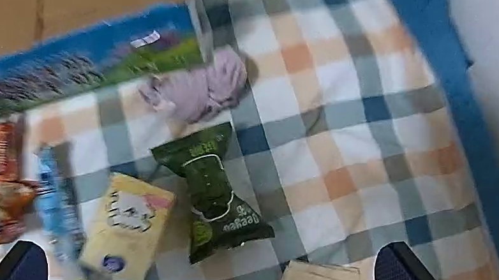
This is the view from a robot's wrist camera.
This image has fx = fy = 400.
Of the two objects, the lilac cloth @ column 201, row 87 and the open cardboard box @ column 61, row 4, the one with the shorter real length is the lilac cloth.
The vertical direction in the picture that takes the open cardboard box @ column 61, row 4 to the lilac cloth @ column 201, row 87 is down.
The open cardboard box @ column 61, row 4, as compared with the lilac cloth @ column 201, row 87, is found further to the left in the image.
